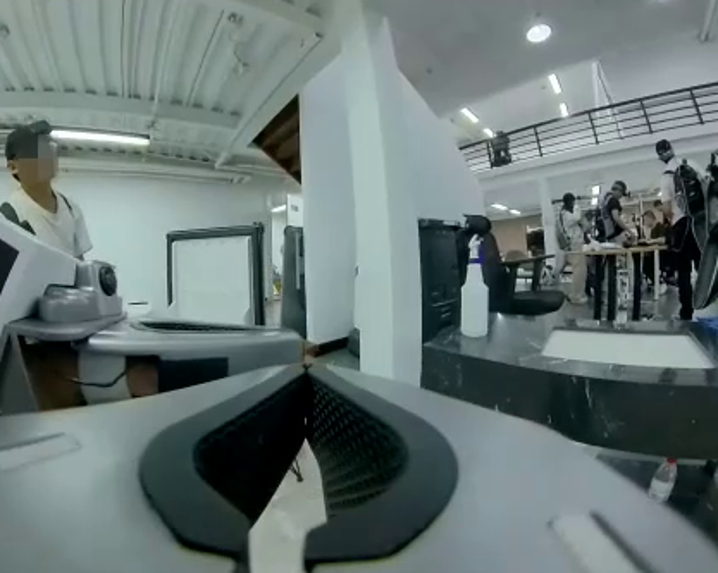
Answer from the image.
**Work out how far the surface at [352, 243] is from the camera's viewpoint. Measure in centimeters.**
Somewhere near 213.1 centimeters.

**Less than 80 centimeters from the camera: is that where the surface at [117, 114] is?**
no

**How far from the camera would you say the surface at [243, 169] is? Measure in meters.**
Estimated at 3.438 meters.

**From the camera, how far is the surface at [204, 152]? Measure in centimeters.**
Its depth is about 313.4 centimeters.

